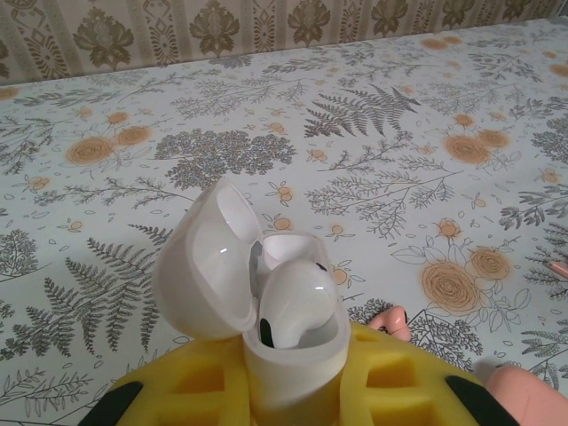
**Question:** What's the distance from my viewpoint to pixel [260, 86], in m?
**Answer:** Approximately 0.415 m.

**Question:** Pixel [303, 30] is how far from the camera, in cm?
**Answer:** The depth is 52.0 cm.

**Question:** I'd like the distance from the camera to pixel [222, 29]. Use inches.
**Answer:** The depth is 18.8 in.

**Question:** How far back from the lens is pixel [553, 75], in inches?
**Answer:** Roughly 18.6 in from the viewpoint.

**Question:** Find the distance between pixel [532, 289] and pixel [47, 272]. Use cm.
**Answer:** Just about 33.7 cm.

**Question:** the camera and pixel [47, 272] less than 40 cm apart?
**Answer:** Yes.

